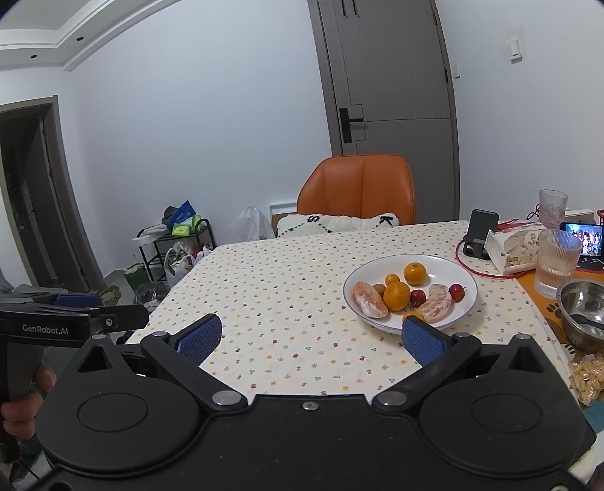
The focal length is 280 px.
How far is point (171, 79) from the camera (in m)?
1.67
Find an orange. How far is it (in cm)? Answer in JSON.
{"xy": [397, 294], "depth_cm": 38.8}
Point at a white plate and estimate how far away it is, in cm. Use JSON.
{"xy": [443, 271], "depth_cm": 43.9}
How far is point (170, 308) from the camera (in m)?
0.51
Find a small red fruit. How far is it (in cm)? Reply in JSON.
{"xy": [458, 292], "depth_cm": 37.5}
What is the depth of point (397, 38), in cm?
142.6
